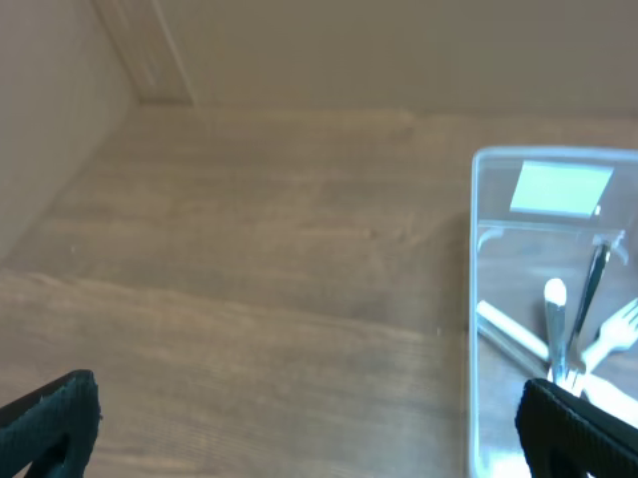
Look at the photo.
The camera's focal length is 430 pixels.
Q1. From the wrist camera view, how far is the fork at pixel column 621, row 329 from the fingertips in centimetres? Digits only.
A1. 41.3

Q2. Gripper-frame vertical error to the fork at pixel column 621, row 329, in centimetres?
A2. down 17.4

